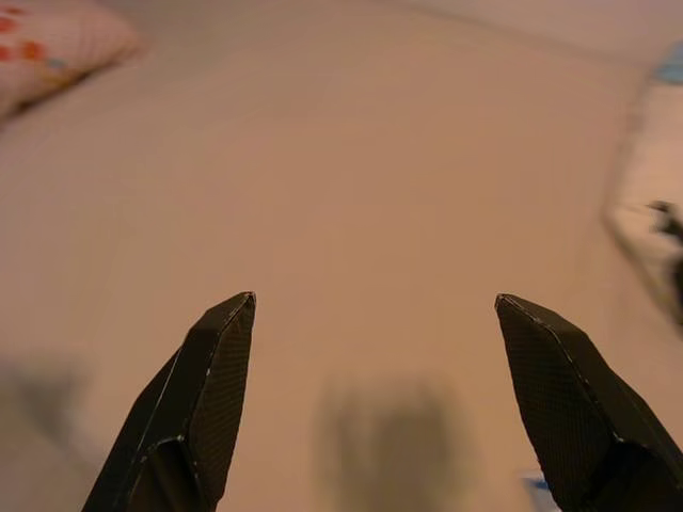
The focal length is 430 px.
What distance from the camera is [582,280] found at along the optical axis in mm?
400

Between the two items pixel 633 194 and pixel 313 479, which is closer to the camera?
pixel 313 479

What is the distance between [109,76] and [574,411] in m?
0.861

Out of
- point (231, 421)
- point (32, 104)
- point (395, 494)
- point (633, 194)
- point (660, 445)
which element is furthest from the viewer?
point (32, 104)

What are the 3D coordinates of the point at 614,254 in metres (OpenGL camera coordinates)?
(0.263, -0.002, -0.420)

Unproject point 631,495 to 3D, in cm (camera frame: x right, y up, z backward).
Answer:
(4.5, -3.7, -6.8)

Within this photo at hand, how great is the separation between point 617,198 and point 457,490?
326 mm

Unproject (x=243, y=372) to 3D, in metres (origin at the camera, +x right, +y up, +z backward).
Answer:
(-0.022, -0.027, -0.098)

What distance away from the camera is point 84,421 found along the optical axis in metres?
0.321

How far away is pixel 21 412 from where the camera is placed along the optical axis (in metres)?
0.329

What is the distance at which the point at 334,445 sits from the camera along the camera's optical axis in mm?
309

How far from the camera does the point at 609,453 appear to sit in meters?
0.068

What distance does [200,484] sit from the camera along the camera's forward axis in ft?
0.233

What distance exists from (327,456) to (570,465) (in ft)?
0.836

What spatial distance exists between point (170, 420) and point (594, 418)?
0.068m

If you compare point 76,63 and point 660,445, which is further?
point 76,63

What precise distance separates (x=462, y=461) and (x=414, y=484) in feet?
0.125

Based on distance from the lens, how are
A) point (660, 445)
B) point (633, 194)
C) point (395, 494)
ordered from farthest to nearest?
point (633, 194) → point (395, 494) → point (660, 445)

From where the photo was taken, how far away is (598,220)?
446 mm

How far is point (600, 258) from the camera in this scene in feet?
1.363

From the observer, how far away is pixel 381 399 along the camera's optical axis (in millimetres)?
329

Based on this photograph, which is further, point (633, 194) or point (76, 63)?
point (76, 63)

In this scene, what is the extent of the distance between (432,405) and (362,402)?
5.3cm
